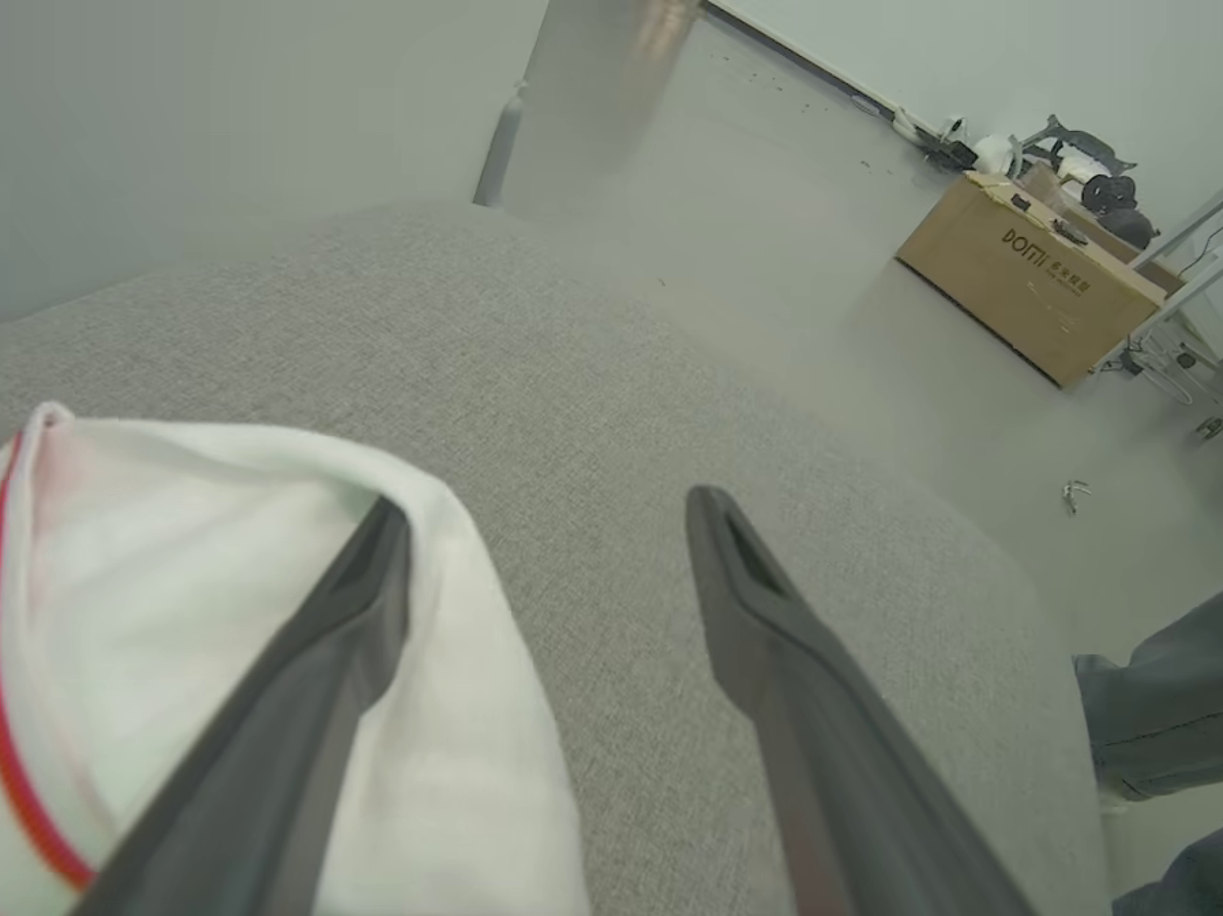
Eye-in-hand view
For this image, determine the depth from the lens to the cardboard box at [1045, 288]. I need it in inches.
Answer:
60.4 in
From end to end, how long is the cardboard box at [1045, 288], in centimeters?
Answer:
52.2 cm
